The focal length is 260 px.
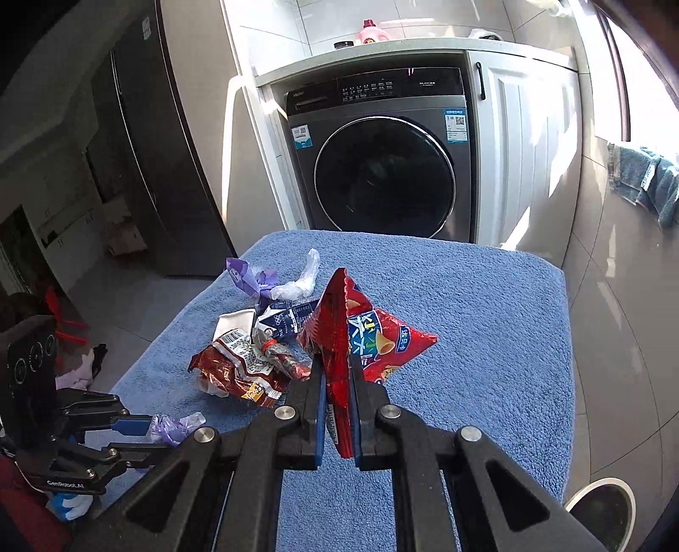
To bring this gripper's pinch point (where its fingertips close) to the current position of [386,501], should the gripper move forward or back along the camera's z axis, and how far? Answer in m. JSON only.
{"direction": "forward", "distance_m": 0.031}

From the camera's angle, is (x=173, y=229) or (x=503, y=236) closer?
(x=503, y=236)

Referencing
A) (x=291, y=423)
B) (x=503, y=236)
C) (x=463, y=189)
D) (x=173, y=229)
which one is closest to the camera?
(x=291, y=423)

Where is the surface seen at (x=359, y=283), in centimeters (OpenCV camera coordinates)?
(3.5, -1.9, 38.1)

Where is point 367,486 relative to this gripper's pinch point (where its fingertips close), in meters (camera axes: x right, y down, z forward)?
(0.025, 0.122, 0.045)

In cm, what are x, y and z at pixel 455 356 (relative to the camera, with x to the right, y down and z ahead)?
(12.8, 6.4, 25.2)

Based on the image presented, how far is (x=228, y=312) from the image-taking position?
399 millimetres

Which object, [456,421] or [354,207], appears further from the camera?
[354,207]

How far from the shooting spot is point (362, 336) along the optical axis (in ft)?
0.418

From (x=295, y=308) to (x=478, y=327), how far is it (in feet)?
0.730

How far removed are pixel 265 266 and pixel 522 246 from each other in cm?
90.5

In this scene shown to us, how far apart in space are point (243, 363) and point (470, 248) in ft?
1.229

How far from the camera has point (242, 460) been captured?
0.185 feet

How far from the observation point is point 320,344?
4.61 inches

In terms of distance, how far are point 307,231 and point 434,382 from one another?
0.425 meters

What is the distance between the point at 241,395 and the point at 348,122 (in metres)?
0.800

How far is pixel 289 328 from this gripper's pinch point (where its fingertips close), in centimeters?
19.1

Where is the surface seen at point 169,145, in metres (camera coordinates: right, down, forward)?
(-0.789, -0.712, 0.900)

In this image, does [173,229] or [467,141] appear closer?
[467,141]

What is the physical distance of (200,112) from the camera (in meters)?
0.715

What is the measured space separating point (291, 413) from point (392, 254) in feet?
1.228

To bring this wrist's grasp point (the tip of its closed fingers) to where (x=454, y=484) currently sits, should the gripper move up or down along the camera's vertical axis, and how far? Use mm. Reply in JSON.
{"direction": "down", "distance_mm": 19}

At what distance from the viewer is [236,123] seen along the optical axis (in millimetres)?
726

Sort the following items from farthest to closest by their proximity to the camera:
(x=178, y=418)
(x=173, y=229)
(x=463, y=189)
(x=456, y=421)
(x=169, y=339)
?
(x=173, y=229) > (x=463, y=189) > (x=169, y=339) > (x=178, y=418) > (x=456, y=421)

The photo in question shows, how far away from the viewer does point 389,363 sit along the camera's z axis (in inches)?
5.40

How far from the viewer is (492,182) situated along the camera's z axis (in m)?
0.693

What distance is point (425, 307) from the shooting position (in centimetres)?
31.7
